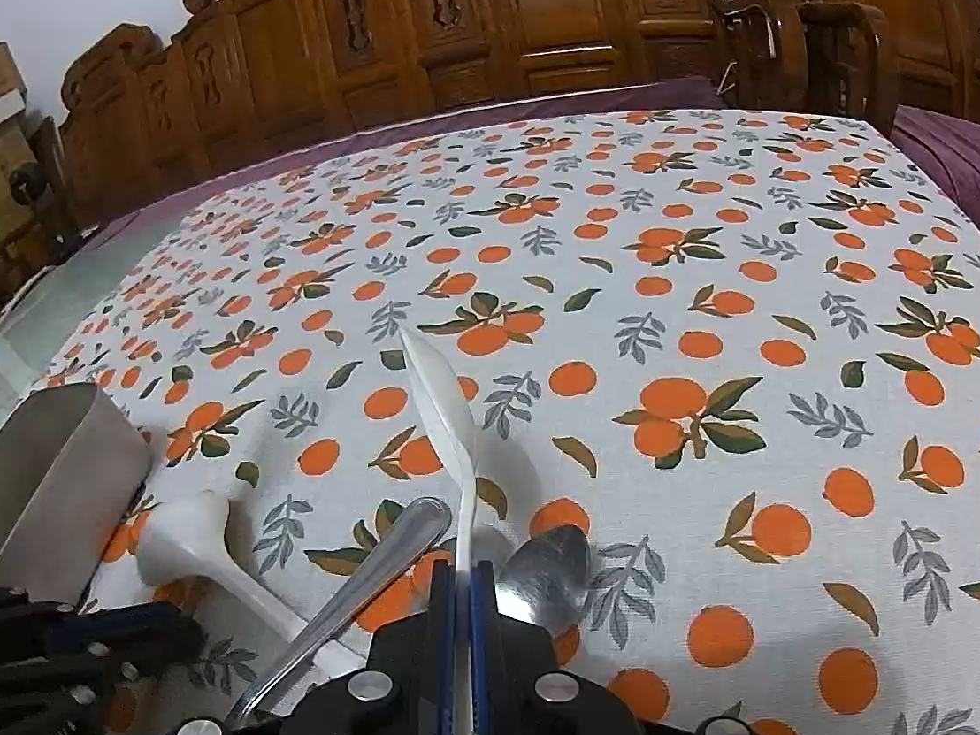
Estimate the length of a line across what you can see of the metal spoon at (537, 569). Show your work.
Physical size ≈ 2.5 cm
Edge pixels: (510, 557), (586, 590)
Size in the image = sqrt((586 - 510)^2 + (590 - 557)^2) = 83 px
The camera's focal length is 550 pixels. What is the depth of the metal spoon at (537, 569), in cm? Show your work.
Distance from the camera = focal length * physical size / size in the image = 550 * 2.5 / 83 = 16.6 cm
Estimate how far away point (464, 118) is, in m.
0.957
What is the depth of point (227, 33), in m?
1.049
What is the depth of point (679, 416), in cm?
20.4
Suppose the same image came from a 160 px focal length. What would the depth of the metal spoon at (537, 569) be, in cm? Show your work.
Distance from the camera = focal length * physical size / size in the image = 160 * 2.5 / 83 = 4.8 cm
